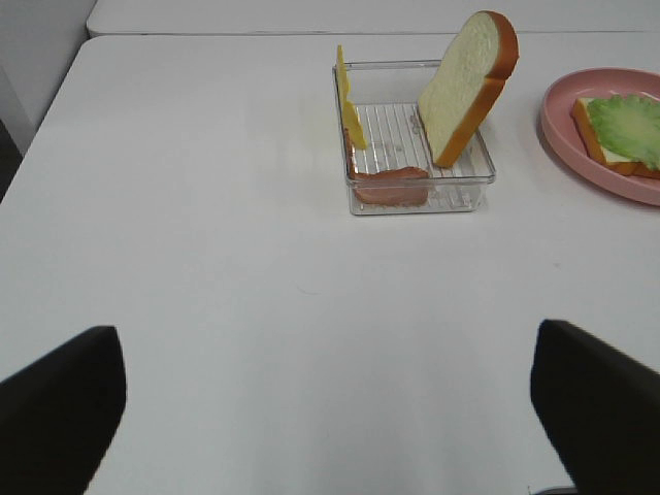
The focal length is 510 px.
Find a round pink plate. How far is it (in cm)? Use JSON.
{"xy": [599, 83], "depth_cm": 59.7}
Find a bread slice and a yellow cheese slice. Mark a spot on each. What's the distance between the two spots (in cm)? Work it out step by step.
Bread slice: pixel (480, 59), depth ≈ 46.4 cm
Yellow cheese slice: pixel (349, 113), depth ≈ 52.1 cm
Gap across the image ≈ 12.2 cm
Depth gap = 52.1 - 46.4 = 5.7 cm
Straight-line distance = √(gap across the image² + depth gap²) = √(12.2² + 5.7²) = 13.5 cm
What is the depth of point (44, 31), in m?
0.580
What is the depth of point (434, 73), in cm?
57.0
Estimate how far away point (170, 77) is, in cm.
61.5
